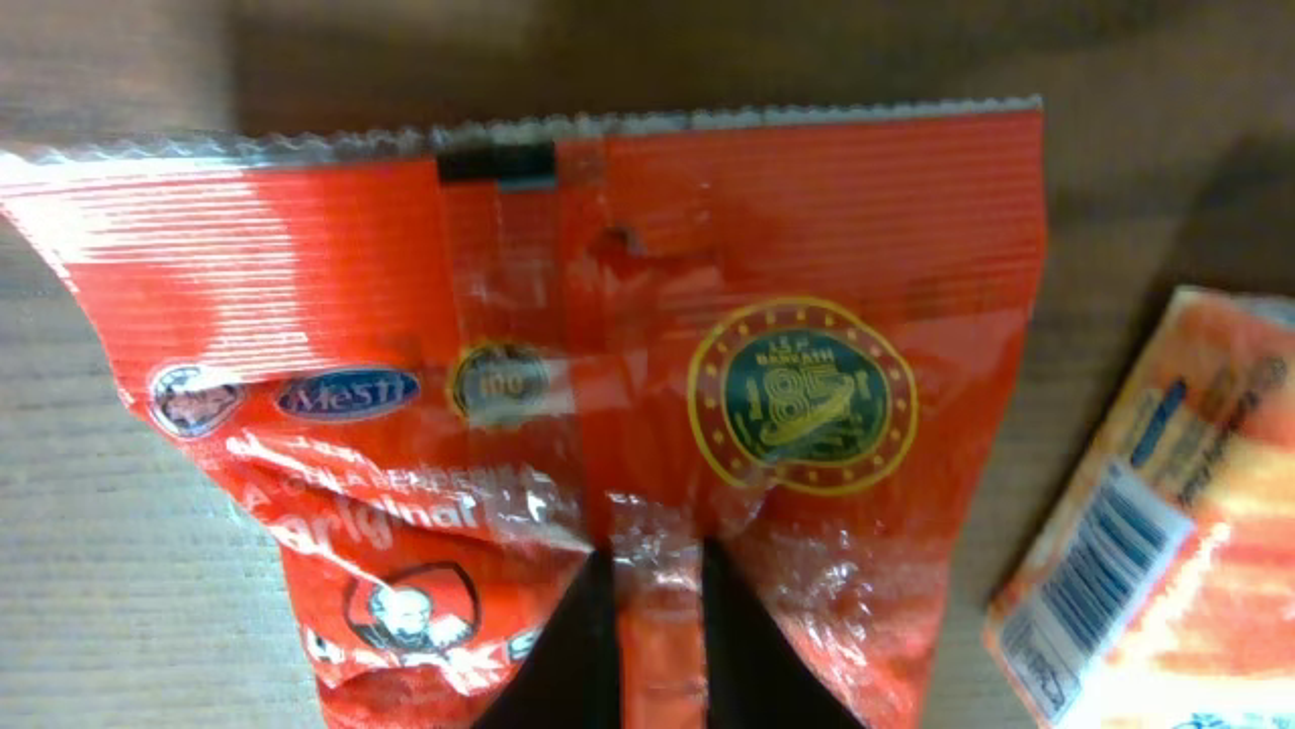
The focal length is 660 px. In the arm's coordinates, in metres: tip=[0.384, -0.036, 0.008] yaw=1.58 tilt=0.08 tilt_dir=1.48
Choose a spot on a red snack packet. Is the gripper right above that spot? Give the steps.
Red snack packet: pixel (632, 337)
Where the gripper would land: (640, 602)
Offset right in the image ≈ -0.001 m
Offset up in the image ≈ 0.040 m
Image right, in the arm's axes = (cos(yaw), sin(yaw)) = (cos(1.58), sin(1.58)) = (-0.009, 1.000)
Image up, in the arm's axes = (-sin(yaw), cos(yaw)) = (-1.000, -0.009)
Move = offset right * image right + offset up * image up = -0.001 * (-0.009, 1.000) + 0.040 * (-1.000, -0.009) = (-0.040, -0.001) m
Goal = tip + move = (0.384, -0.036) + (-0.040, -0.001) = (0.344, -0.037) m
Length of the move = sqrt((-0.040)^2 + (-0.001)^2) = 0.040 m
Lined up (within 0.02 m)? 0.040 >= 0.02, so no
